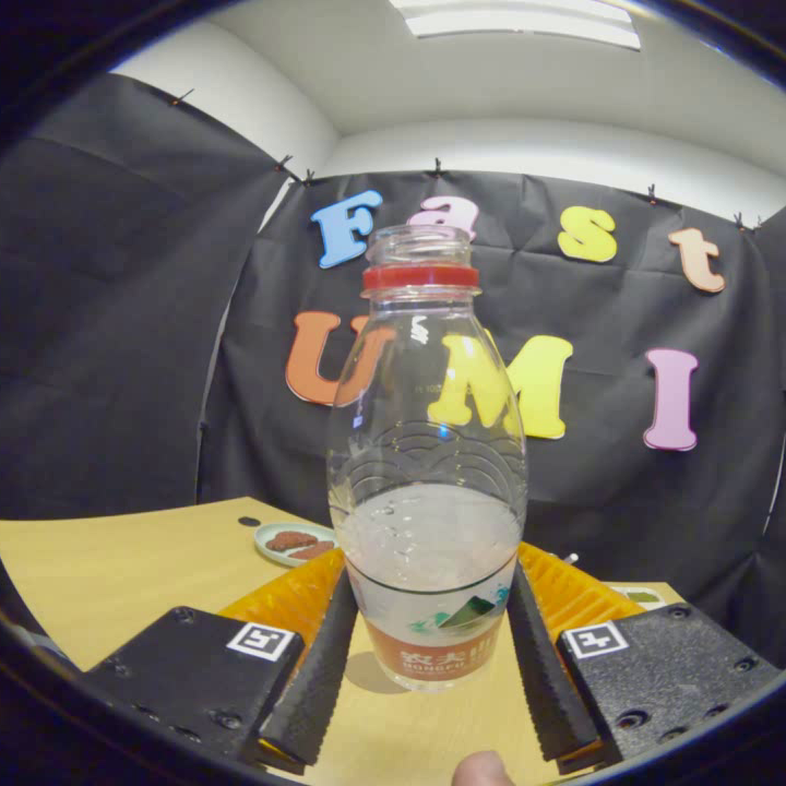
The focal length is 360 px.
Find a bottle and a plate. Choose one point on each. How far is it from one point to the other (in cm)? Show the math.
Bottle: at (427, 445), depth ≈ 8.9 cm
Plate: at (268, 531), depth ≈ 62.1 cm
Difference in the image plane ≈ 42.4 cm
Depth difference = 62.1 − 8.9 = 53.2 cm
Straight-line distance = √(difference in the image plane² + depth difference²) = √(42.4² + 53.2²) = 68.0 cm
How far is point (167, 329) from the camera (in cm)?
94.0
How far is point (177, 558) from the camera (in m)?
0.446
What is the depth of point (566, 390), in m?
0.822
